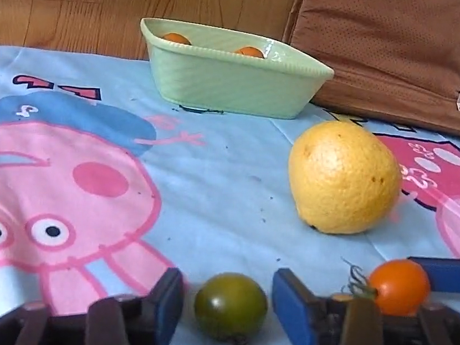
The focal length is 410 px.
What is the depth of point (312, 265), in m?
0.205
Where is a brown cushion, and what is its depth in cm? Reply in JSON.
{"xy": [397, 33], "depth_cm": 56.7}
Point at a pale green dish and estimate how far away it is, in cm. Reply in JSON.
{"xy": [203, 75], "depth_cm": 33.0}
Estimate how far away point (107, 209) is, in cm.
20.1
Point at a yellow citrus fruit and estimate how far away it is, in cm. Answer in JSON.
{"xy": [345, 180], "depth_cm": 20.3}
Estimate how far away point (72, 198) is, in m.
0.201
